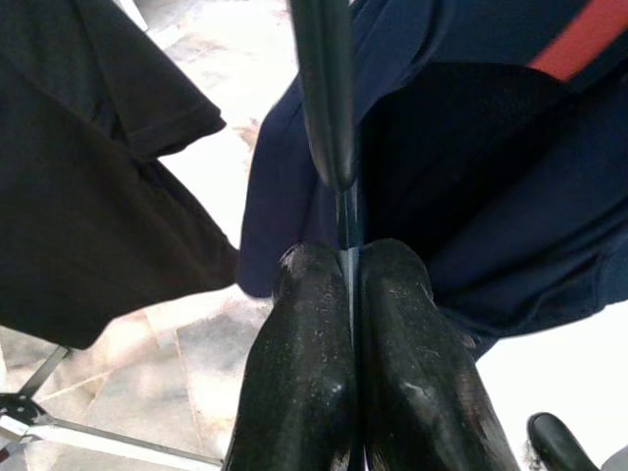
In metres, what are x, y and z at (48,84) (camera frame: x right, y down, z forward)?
(-0.180, -0.101, 0.263)

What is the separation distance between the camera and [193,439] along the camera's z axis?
2.458 ft

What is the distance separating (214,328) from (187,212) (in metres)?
0.418

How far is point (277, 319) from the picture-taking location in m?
0.067

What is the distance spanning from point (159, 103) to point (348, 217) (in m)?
0.261

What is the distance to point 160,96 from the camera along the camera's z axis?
0.294m

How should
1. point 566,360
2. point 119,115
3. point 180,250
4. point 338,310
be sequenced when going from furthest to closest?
point 566,360 > point 180,250 > point 119,115 > point 338,310

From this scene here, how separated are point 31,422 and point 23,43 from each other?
0.472 meters

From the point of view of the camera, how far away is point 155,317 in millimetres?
860

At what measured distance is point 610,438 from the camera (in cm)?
67.3

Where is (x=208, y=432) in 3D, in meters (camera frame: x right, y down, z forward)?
(-0.208, 0.377, 0.752)

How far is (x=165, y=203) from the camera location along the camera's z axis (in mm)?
447

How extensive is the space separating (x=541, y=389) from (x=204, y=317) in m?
0.669

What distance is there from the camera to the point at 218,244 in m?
0.581

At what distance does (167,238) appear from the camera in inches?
19.18

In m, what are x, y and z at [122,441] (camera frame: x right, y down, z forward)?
(-0.287, 0.302, 0.576)

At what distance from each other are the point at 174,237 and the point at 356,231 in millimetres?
444

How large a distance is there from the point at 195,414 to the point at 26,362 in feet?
1.320

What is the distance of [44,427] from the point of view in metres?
0.505

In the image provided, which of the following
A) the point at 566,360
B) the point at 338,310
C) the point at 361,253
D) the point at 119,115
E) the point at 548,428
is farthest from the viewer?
the point at 566,360

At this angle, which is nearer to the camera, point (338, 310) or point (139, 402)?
point (338, 310)

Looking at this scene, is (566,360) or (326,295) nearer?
(326,295)
